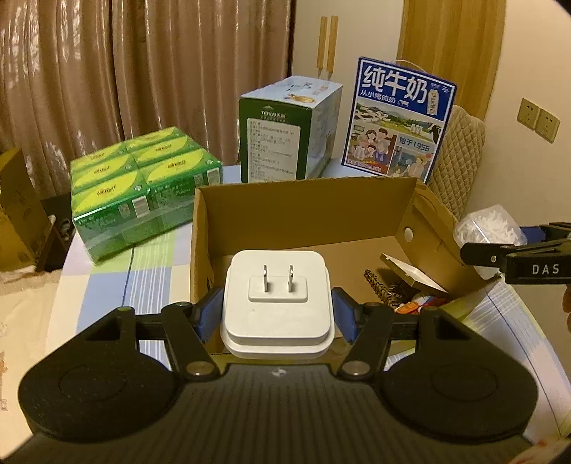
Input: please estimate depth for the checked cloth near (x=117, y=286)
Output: Roughly 0.343 m from the viewpoint.
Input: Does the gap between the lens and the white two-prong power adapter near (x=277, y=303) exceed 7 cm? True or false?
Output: true
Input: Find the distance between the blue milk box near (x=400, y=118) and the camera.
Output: It's roughly 0.516 m from the lens.
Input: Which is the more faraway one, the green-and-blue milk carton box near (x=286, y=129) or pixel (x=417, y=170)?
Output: That's pixel (x=417, y=170).
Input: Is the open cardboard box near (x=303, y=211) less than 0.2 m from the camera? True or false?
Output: false
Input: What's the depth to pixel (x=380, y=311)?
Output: Roughly 0.094 m.
